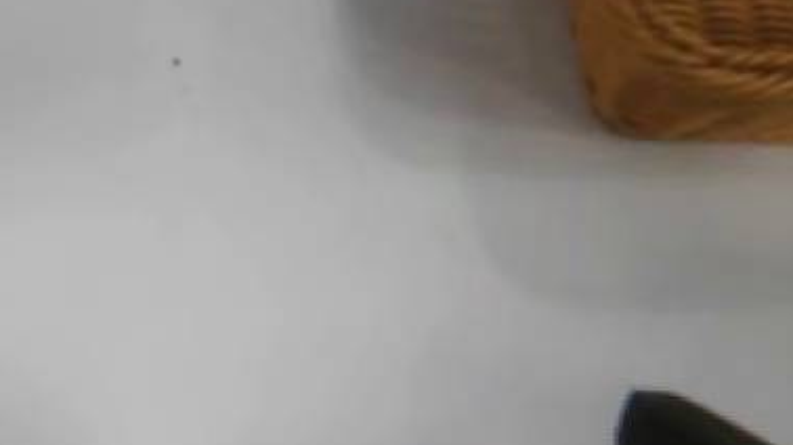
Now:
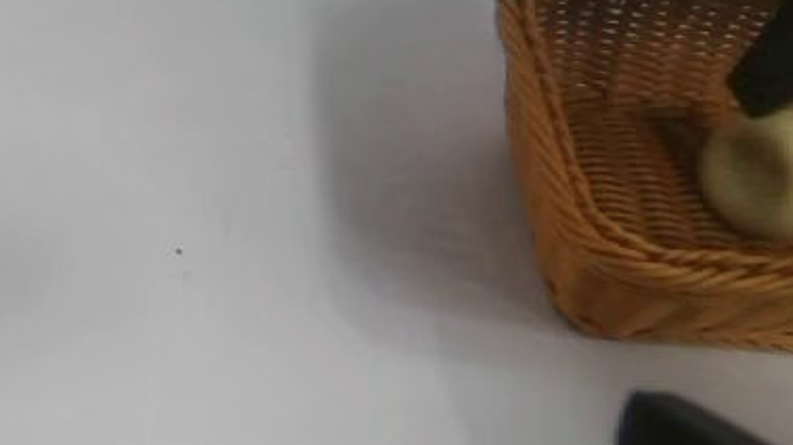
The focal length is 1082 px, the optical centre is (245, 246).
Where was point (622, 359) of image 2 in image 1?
[661, 160]
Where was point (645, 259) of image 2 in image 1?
[705, 64]
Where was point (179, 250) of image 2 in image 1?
[175, 54]
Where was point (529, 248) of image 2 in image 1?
[566, 36]
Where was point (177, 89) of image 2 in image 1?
out of view
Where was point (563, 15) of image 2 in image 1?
out of view
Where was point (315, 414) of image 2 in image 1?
[329, 237]
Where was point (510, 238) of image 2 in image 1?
[545, 25]
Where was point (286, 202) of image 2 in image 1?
out of view
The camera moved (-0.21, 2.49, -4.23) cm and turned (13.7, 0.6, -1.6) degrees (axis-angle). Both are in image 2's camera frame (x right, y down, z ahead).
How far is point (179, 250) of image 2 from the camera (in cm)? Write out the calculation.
In image 1: (175, 54)
Lens distortion: small
Corrected for the turn = (175, 54) rotated by (-13.7, -0.6, 1.6) degrees = (166, 313)
Shift in y = 313 − 250 = 63 px
Pixels from centre = 313 − 246 = 67 px
Depth = (focal length × move down − pixels from centre × move ahead) ÷ shift = (1082 × 2.49 − 67 × (-4.23)) ÷ 63 = (2694.18 − (-283.41)) ÷ 63 = 2977.59 ÷ 63 = 47.3 cm
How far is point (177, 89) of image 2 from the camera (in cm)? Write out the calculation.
In image 1: out of view, so can't triangulate
Estimated depth ≈ 53.4 cm
